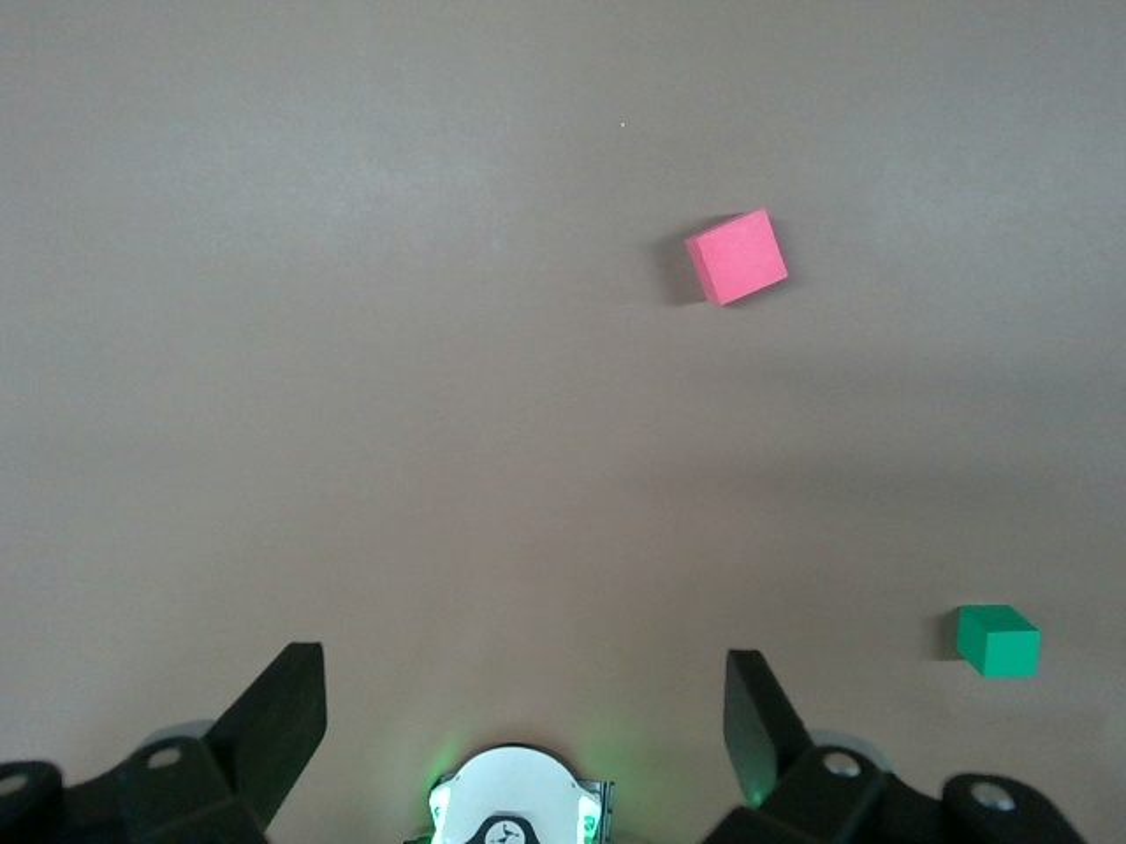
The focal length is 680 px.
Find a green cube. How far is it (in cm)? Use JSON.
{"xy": [998, 640], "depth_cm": 64.4}
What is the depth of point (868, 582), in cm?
68.7
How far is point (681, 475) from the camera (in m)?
0.665
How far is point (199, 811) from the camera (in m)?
0.087
